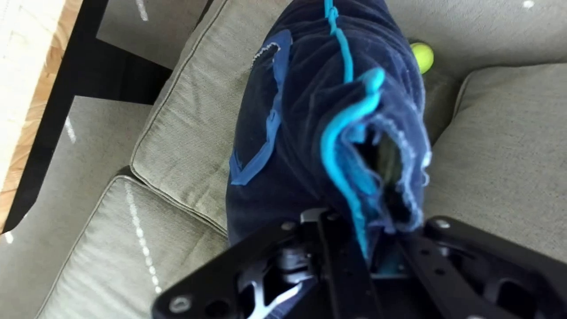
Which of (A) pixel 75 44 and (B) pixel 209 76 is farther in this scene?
(B) pixel 209 76

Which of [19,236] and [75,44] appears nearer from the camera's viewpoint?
[75,44]

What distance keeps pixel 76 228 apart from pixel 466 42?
4.545 feet

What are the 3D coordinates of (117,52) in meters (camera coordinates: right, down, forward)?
(-0.303, -0.198, 0.589)

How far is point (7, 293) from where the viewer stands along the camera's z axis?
1.302 m

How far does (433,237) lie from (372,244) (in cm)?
2.3

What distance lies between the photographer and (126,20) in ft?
3.408

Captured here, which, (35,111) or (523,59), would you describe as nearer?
(35,111)

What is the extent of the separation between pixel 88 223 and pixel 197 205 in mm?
293

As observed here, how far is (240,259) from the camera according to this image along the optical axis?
0.100 metres

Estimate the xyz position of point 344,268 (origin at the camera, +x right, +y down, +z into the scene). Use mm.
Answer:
(16, 30, 90)

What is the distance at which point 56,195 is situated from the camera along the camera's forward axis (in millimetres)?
1234

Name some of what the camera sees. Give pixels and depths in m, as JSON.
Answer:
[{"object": "sofa seat", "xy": [190, 124], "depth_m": 0.716}]

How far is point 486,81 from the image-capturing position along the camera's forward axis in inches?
21.07

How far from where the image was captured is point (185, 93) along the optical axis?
709 millimetres

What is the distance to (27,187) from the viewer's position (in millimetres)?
509

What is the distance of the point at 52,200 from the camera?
123.7 centimetres

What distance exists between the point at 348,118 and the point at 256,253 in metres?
0.054
